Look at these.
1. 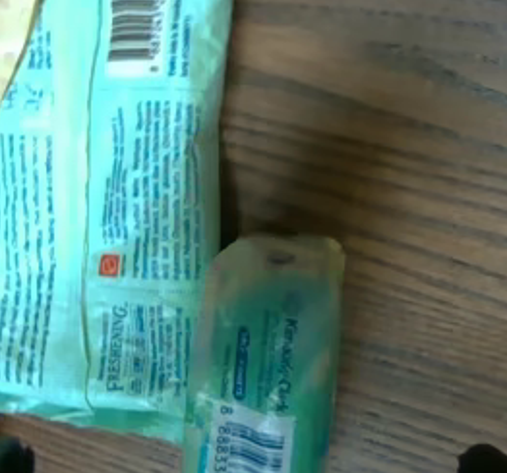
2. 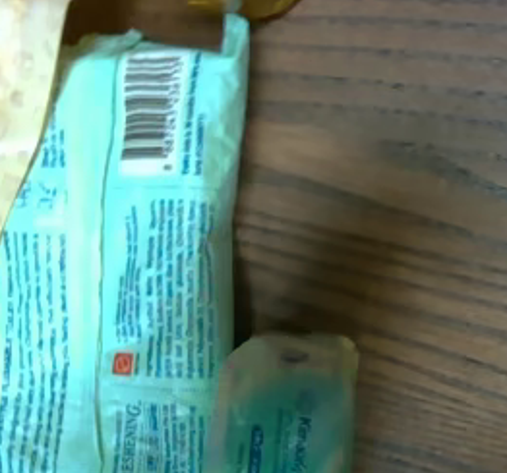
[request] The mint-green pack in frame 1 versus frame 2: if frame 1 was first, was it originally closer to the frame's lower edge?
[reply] No
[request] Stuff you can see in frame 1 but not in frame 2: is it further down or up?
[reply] Down
